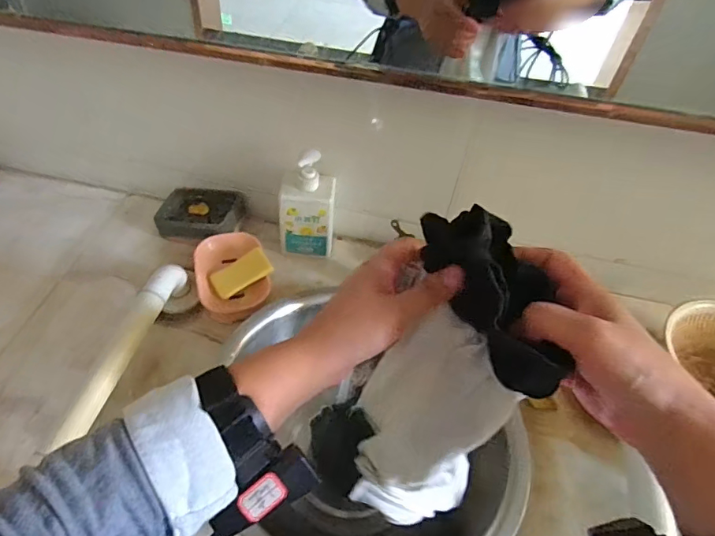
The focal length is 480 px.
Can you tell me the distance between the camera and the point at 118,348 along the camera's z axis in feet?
1.833

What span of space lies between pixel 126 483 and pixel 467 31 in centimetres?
68.6

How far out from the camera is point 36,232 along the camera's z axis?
0.766m

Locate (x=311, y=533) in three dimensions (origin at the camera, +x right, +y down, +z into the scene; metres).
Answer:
(-0.060, 0.341, 0.618)

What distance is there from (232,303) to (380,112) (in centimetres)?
54.4

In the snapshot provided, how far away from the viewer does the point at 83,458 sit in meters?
0.244

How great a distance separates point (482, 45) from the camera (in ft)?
2.498

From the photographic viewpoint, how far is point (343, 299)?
32.0cm

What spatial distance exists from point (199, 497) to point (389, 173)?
2.928 feet

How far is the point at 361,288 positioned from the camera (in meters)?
0.323

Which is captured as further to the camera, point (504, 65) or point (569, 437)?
point (504, 65)

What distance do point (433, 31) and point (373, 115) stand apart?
0.272 meters

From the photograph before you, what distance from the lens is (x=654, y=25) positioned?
7.841 ft

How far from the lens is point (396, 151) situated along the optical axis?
3.447ft

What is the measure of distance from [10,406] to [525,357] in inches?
23.79

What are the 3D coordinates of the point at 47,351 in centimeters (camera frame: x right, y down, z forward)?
(-41.1, 11.0, 60.5)

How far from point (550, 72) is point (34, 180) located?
1.116 metres

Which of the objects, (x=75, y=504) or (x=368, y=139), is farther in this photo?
(x=368, y=139)

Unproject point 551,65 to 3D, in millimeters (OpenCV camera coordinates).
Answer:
(439, -463, 1152)

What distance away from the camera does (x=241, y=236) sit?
0.711 meters

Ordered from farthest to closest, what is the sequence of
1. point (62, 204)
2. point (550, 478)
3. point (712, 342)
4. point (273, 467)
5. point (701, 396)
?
point (62, 204) > point (712, 342) > point (550, 478) > point (273, 467) > point (701, 396)

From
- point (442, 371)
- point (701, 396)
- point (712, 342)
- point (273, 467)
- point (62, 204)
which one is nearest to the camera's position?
point (701, 396)

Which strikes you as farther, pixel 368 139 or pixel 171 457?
pixel 368 139
